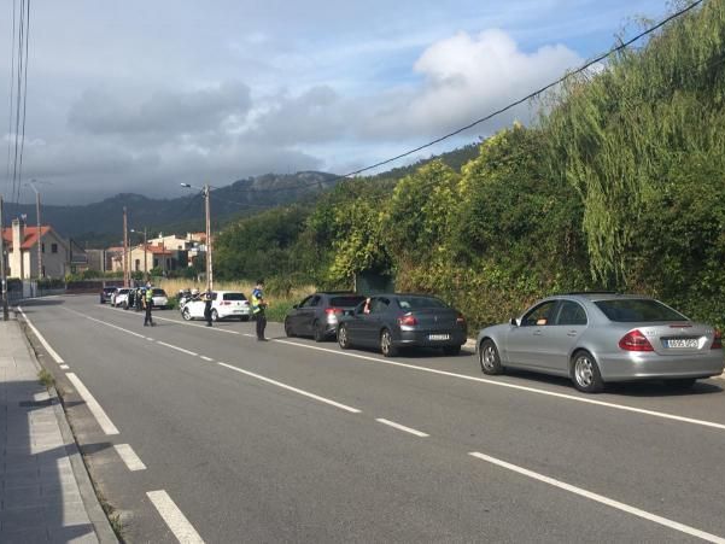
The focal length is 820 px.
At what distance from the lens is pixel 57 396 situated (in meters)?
12.2

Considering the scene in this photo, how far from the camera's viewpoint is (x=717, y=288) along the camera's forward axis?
47.2ft

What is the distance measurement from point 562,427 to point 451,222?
1477 cm

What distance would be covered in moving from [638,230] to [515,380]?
3.97 meters

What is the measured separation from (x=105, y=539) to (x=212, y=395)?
22.8 feet

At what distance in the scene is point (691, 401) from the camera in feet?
36.2

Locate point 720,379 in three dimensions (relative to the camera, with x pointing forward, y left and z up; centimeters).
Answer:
(1321, -570, -171)

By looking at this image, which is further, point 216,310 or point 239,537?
point 216,310

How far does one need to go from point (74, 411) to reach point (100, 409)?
13.9 inches

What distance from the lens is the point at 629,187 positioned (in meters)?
16.5

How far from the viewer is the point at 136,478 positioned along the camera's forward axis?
7238mm

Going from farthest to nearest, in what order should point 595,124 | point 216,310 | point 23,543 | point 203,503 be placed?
point 216,310, point 595,124, point 203,503, point 23,543

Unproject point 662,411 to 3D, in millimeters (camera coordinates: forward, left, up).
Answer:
(10183, -3689, -1720)

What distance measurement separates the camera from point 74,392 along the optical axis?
1300 centimetres

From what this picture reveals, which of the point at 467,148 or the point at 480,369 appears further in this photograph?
the point at 467,148

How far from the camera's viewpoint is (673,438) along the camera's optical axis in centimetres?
851

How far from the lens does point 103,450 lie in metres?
8.45

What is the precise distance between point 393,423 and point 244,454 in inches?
85.0

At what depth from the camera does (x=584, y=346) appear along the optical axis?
1179 cm

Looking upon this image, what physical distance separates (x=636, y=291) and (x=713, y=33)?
17.0 feet

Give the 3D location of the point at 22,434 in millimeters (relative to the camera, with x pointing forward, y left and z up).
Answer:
(9081, 3827, -1832)

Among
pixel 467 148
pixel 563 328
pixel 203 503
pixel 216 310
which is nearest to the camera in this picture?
pixel 203 503
